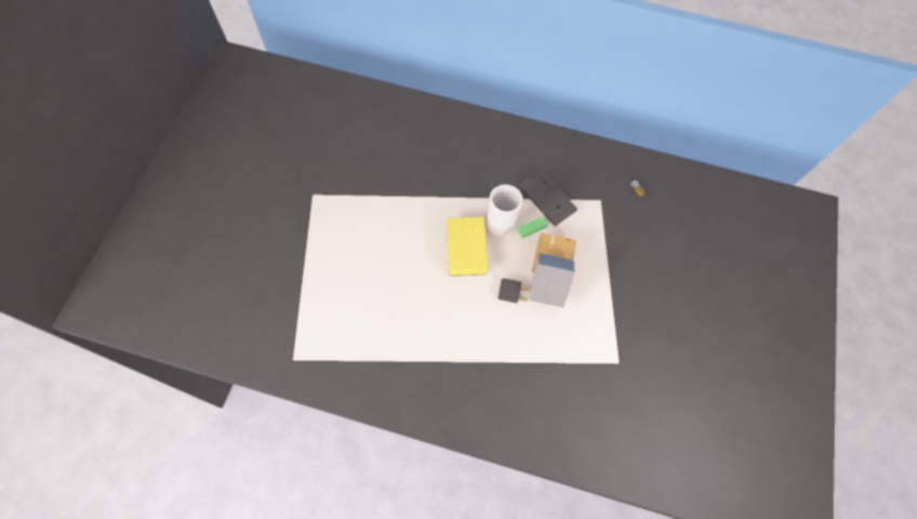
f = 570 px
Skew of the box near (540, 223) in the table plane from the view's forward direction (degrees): 59
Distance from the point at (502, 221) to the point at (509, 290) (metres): 0.134
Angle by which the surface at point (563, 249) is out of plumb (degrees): 90
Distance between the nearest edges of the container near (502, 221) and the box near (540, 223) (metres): 0.009
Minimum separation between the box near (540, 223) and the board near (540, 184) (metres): 0.012
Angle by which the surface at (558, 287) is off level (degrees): 51
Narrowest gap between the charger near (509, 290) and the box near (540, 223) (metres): 0.096
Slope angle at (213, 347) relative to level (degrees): 0
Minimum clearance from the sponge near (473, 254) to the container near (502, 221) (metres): 0.008
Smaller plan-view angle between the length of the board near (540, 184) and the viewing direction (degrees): 42
